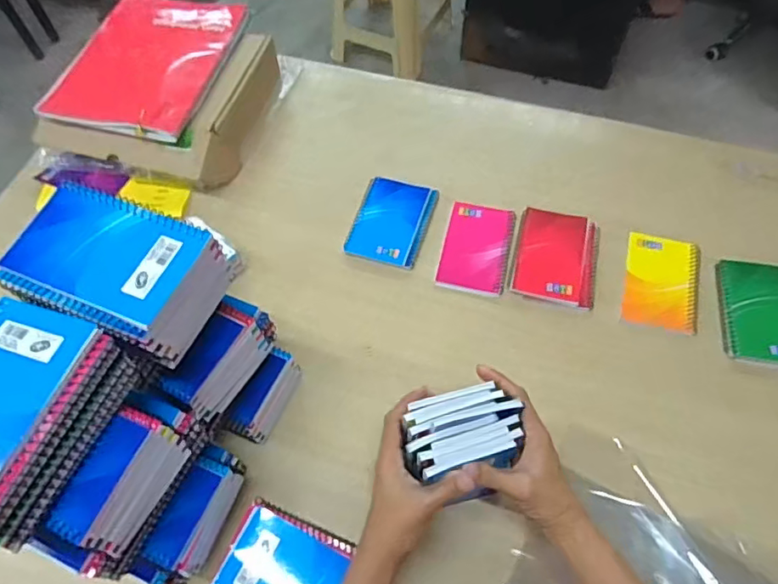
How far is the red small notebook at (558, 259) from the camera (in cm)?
68.1
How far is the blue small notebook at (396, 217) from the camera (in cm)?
72.3
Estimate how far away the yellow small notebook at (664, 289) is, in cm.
66.8
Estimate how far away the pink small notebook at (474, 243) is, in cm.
70.0
